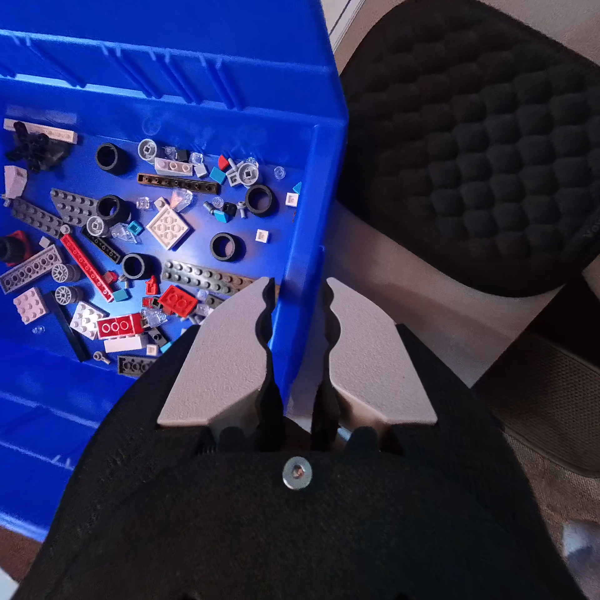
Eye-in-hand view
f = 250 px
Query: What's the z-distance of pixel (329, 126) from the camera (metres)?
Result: I'd say 0.123 m.
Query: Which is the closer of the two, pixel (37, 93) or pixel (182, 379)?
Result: Going with pixel (182, 379).
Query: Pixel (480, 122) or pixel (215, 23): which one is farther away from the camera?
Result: Pixel (480, 122) is deeper.
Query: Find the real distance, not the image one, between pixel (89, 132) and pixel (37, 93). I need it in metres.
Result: Roughly 0.037 m in a straight line.
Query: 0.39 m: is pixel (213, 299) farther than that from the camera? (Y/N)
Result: N
